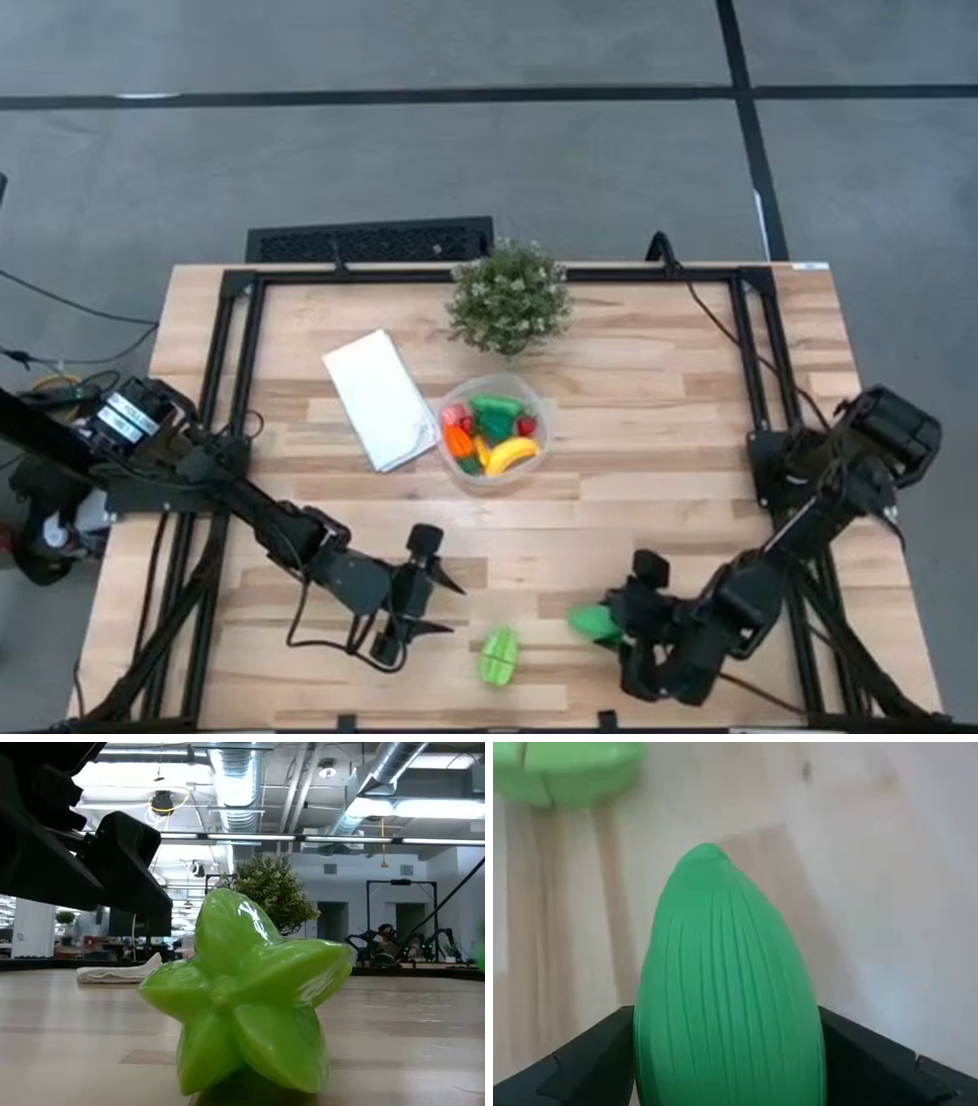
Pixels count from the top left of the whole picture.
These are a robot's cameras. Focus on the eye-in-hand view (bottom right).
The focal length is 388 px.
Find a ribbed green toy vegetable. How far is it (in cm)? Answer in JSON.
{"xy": [724, 1011], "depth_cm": 8.0}
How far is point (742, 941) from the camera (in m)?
0.085
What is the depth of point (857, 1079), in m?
0.078
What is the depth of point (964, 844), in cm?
14.6
